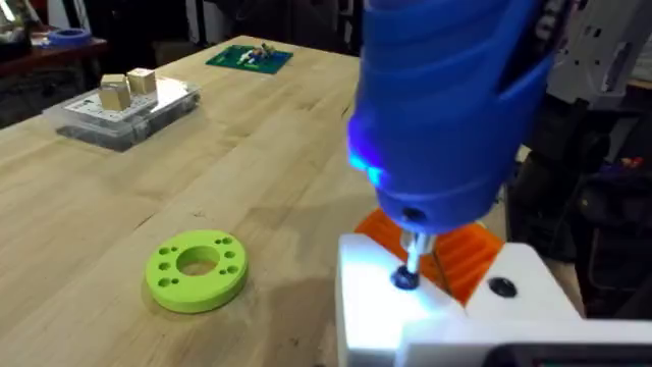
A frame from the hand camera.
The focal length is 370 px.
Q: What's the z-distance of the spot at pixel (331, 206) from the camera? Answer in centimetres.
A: 45.2 cm.
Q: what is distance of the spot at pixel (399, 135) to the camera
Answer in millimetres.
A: 105 mm.
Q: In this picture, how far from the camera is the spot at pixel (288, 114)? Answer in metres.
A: 0.653 m.
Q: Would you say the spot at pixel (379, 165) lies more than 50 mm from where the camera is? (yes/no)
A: Yes.
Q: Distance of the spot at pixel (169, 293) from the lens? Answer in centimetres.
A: 30.9 cm.
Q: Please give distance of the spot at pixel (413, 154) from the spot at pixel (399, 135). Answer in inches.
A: 0.3 in.
